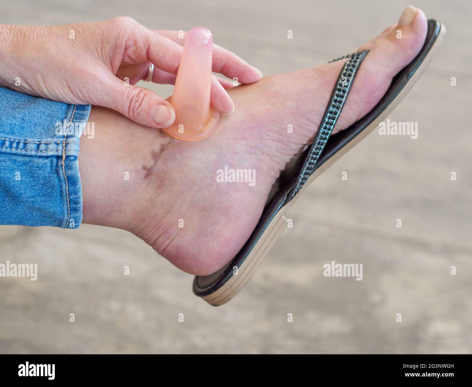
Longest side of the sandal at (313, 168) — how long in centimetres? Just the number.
24.4

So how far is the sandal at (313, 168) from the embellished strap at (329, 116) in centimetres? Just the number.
3.8

